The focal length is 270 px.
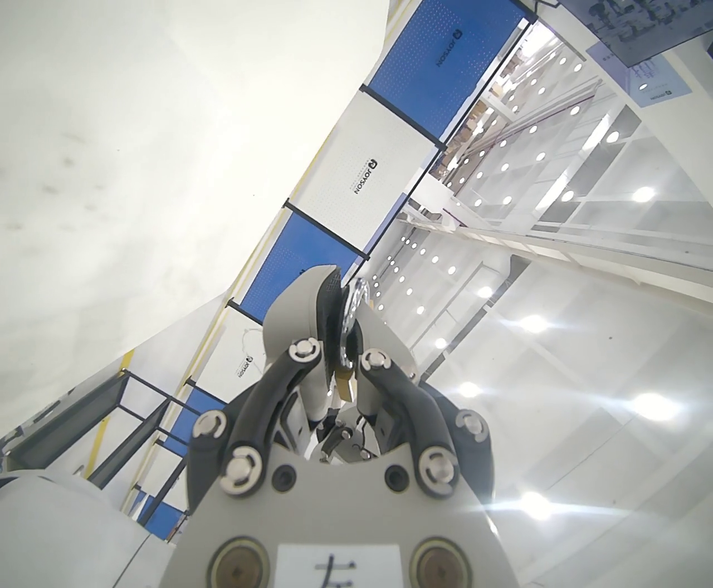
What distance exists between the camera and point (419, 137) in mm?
2735

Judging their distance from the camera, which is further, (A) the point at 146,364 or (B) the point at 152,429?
(A) the point at 146,364

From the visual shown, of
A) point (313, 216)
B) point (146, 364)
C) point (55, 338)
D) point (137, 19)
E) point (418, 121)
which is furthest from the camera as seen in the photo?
point (313, 216)

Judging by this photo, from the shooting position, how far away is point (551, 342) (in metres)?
6.34

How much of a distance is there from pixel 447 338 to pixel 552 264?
3.98 meters

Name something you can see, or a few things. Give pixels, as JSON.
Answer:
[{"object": "silver shackle", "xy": [355, 295]}]

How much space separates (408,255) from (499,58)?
935.9 centimetres

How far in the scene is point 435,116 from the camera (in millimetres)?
2646

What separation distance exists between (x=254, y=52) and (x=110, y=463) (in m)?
2.23

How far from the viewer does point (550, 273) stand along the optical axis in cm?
672.2

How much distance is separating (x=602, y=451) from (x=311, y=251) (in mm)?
6888

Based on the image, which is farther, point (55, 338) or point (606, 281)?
point (606, 281)

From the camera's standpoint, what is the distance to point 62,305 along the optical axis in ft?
0.63

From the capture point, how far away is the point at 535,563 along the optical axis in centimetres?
502.6

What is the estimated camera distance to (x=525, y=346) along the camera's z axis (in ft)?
22.78

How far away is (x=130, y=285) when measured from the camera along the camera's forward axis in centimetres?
26.1

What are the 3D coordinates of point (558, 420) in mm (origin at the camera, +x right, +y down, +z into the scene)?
(4747, 2822, 5694)

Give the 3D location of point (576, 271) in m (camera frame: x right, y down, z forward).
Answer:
(5.384, -0.537, 5.989)
